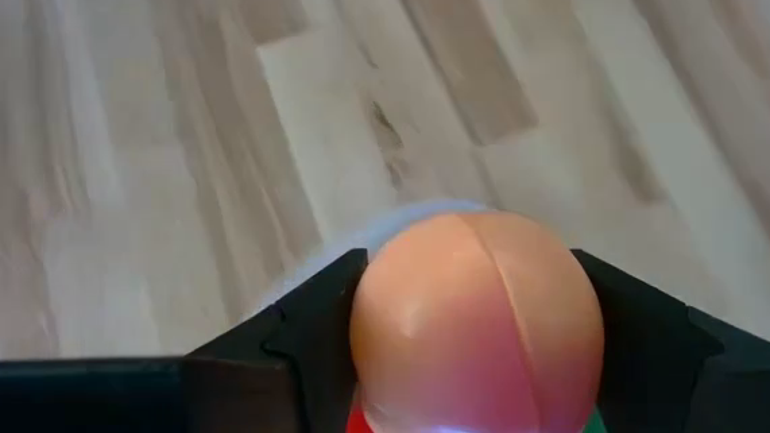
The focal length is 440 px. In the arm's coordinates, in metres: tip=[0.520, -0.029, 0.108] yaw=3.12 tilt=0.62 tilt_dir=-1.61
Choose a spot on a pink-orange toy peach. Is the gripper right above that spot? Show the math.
Pink-orange toy peach: at (478, 319)
Spot straight below the gripper: (475, 275)
Offset right in the image ≈ -0.004 m
Offset up in the image ≈ -0.011 m
Image right, in the arm's axes = (cos(yaw), sin(yaw)) = (cos(3.12), sin(3.12)) = (-1.000, 0.022)
Image up, in the arm's axes = (-sin(yaw), cos(yaw)) = (-0.022, -1.000)
Move = offset right × image right + offset up × image up = -0.004 × (-1.000, 0.022) + (-0.011) × (-0.022, -1.000) = (0.004, 0.011) m
New position = tip + move = (0.520, -0.029) + (0.004, 0.011) = (0.524, -0.018) m
Length of the move = √(0.004² + 0.011²) = 0.012 m
Lined up (within 0.02 m)? 0.012 < 0.02, so yes
